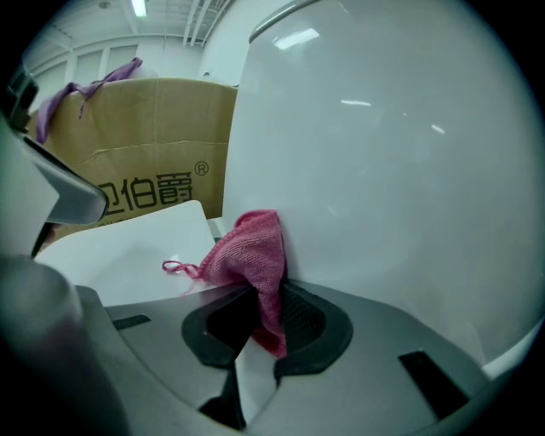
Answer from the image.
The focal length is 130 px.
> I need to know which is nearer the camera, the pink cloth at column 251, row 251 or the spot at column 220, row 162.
pink cloth at column 251, row 251
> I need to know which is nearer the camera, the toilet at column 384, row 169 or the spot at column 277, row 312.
toilet at column 384, row 169
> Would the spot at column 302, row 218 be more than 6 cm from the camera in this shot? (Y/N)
Y.
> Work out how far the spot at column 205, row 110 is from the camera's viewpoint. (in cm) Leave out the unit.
20.2
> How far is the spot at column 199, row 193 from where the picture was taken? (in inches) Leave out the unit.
12.0
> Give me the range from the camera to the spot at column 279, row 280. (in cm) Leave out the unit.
9.5
